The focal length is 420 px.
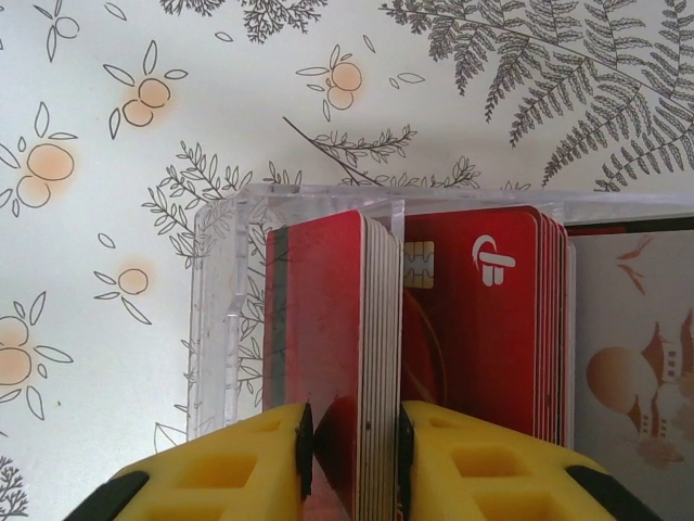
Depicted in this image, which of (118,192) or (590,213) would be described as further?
(590,213)

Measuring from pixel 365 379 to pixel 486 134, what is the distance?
0.105 m

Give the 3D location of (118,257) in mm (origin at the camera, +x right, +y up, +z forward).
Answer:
(-71, 1, 128)

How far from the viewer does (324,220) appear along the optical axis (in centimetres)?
9.0

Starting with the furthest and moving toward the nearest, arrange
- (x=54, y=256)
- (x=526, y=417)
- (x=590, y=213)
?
1. (x=590, y=213)
2. (x=54, y=256)
3. (x=526, y=417)

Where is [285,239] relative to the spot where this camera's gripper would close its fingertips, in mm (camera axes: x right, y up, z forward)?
(-17, 41, 8)

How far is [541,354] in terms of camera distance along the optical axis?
0.085 metres

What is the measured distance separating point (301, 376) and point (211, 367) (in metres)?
0.050

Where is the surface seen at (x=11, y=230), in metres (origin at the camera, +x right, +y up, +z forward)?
(-0.100, 0.009, 0.124)

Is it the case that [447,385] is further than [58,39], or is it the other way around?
[58,39]

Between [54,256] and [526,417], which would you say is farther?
[54,256]

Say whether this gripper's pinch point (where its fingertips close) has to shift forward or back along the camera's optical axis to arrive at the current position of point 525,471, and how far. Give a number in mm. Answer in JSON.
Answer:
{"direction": "back", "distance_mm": 30}

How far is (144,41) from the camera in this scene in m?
0.131

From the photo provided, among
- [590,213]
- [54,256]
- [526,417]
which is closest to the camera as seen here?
[526,417]

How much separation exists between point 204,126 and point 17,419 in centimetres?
10.3

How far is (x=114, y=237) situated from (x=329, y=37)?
94 millimetres

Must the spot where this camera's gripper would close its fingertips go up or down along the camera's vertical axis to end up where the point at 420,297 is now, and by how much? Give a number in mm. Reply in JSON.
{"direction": "up", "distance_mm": 26}

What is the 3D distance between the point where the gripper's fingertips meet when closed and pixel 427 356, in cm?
2.3

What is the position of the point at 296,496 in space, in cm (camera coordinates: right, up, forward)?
(-0.9, -3.9, 7.0)

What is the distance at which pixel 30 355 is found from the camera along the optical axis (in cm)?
12.4

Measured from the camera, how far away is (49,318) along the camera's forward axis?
4.91 inches

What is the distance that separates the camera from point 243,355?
0.133m

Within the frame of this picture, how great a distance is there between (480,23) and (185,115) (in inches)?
4.19

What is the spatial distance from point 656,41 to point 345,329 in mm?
170

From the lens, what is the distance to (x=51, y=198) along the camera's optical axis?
0.126 meters

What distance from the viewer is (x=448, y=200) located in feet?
0.475

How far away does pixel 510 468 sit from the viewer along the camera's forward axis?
0.069m
